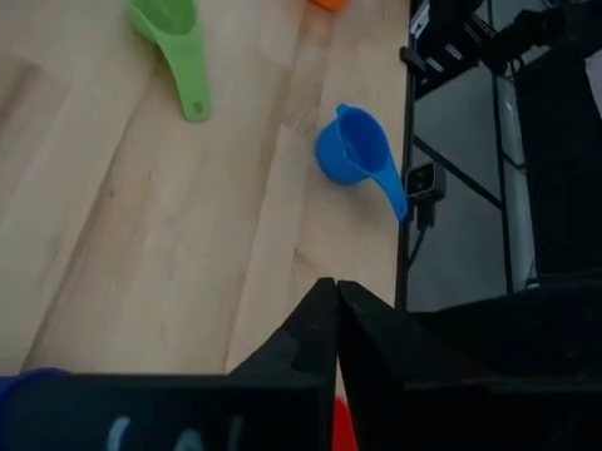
Depth of the point at column 317, row 18 from the viewer (centimeters)? A rough figure will do. Answer: about 54 cm
Under 10 cm from the camera, the point at column 153, row 221? Answer: nope
The point at column 252, row 213 and the point at column 114, row 174: which one is nearer to the camera? Answer: the point at column 114, row 174
What is the depth value of the point at column 523, row 142 (centimeters)? A rough figure will do. Answer: about 312 cm
Do you think the point at column 233, row 119 or the point at column 302, row 322 is closer to the camera? Answer: the point at column 302, row 322
Between the point at column 302, row 322 and the point at column 153, row 221, how far is it (centimeters)? A rough figure will do. Answer: about 29 cm
